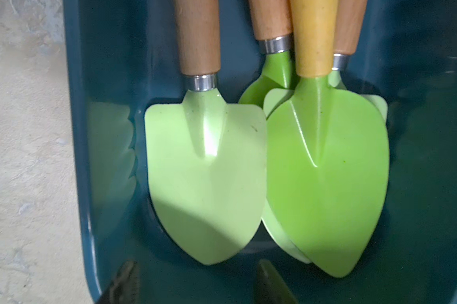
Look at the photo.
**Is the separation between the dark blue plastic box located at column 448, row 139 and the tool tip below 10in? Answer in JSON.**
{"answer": true}

